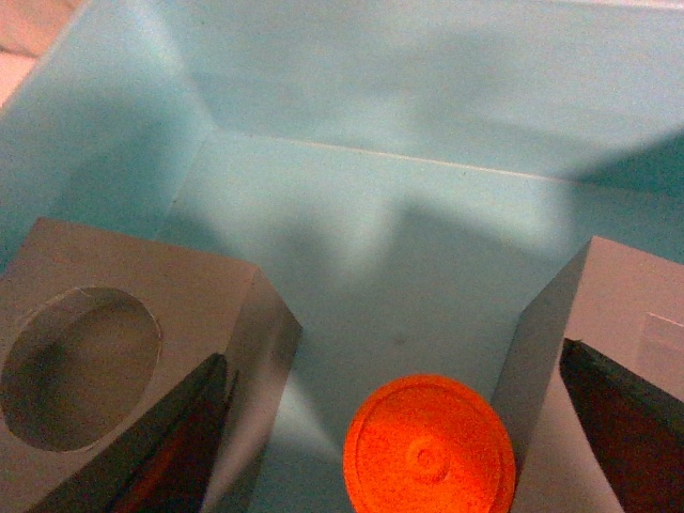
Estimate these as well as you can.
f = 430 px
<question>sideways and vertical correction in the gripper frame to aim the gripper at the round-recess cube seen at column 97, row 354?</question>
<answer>8.8 centimeters left; 2.6 centimeters down</answer>
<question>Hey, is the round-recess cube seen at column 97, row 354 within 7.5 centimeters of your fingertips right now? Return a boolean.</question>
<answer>false</answer>
